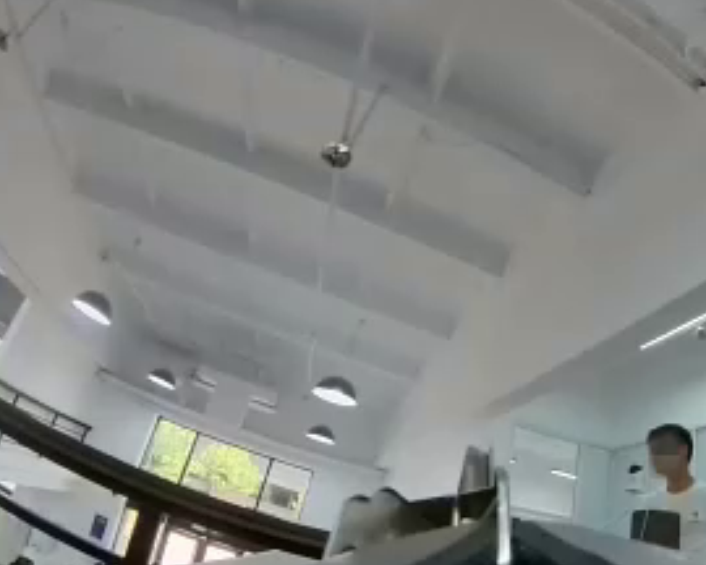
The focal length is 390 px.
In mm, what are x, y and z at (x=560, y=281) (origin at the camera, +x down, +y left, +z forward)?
(-39, -1429, 2509)

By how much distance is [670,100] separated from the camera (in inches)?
74.47

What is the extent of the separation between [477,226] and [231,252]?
3.040 m

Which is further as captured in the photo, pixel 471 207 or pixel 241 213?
pixel 241 213

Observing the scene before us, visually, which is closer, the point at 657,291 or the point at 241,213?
the point at 657,291

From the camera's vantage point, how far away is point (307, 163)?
3852mm

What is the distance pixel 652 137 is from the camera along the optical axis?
197.1cm

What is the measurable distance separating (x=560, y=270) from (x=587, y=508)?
9.699 ft

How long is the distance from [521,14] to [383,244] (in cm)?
269.4

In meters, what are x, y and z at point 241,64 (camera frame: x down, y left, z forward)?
(-1.715, 0.961, 3.187)

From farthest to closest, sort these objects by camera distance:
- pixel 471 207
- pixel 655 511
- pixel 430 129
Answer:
pixel 471 207 → pixel 430 129 → pixel 655 511

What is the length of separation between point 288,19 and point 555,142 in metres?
2.068

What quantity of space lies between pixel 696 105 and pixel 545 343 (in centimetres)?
180.8

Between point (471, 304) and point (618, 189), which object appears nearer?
point (618, 189)

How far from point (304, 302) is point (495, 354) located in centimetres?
311.0

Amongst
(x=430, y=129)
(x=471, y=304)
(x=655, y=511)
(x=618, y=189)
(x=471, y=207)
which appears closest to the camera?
(x=655, y=511)

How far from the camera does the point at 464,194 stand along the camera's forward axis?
337.7 centimetres

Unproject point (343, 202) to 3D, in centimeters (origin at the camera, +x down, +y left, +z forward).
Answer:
(-75.5, 10.1, 391.3)

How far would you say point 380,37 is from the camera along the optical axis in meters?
2.553

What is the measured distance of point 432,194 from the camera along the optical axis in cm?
352.8

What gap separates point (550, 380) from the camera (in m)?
2.350

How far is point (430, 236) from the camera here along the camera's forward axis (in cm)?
387.7

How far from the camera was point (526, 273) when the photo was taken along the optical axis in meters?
3.199
